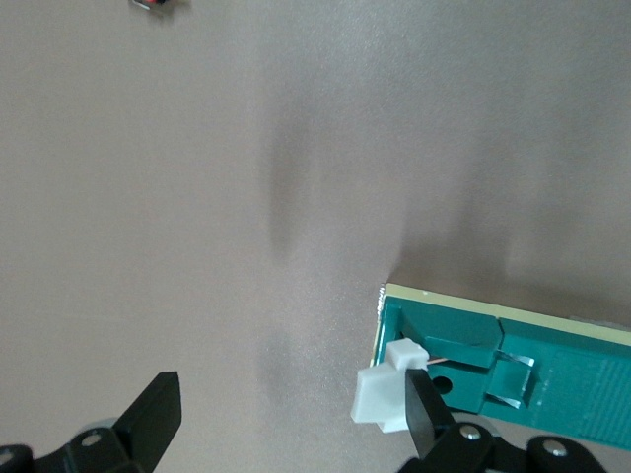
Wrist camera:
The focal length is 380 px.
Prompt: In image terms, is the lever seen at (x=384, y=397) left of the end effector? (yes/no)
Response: no

